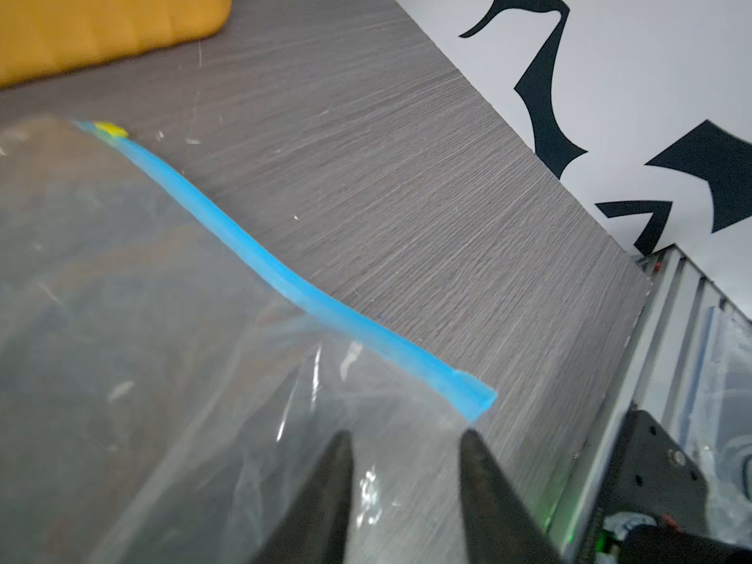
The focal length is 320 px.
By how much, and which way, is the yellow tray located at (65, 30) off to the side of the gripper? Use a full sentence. The left-right offset of the yellow tray located at (65, 30) with respect to the end effector is 18.1cm to the left.
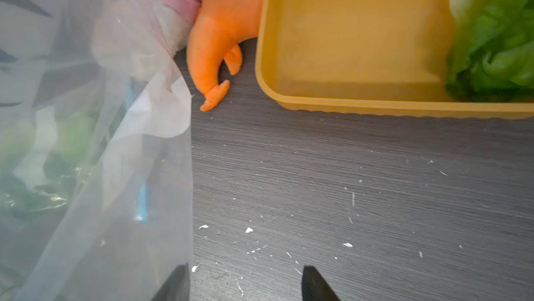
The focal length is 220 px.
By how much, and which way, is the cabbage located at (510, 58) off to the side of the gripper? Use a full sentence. The left-right offset of the cabbage located at (510, 58) with respect to the end effector is 23.0cm to the right.
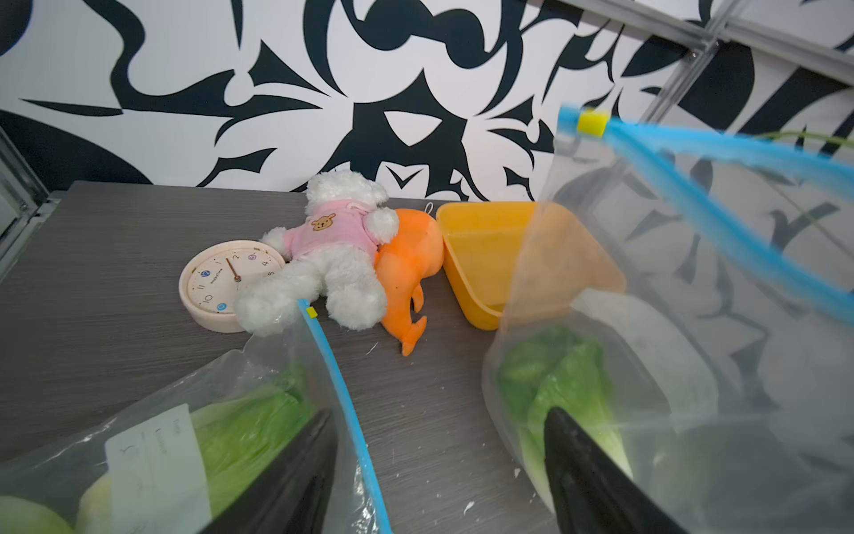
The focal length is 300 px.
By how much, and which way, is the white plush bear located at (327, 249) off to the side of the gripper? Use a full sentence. The left-right offset of the white plush bear located at (327, 249) with respect to the end effector is 14.7cm to the left.
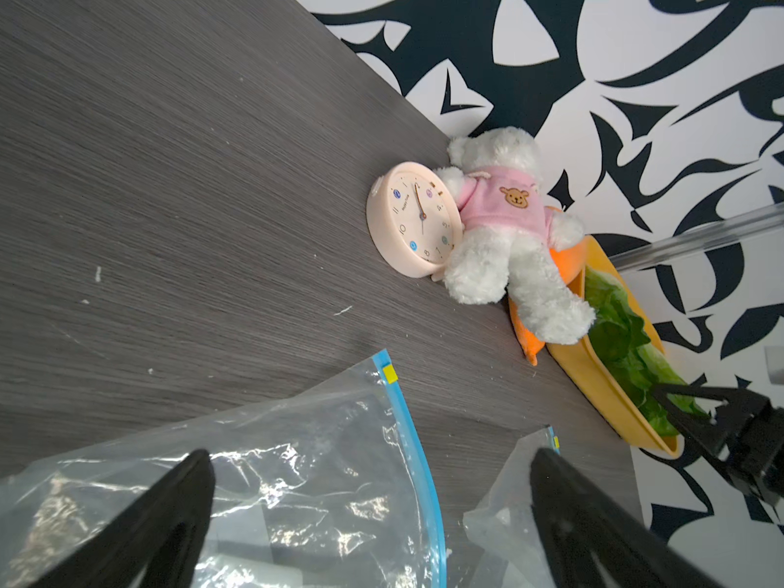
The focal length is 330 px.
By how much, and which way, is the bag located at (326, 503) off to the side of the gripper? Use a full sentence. The left-right offset of the bag located at (326, 503) with respect to the end effector is 3.2cm to the left.
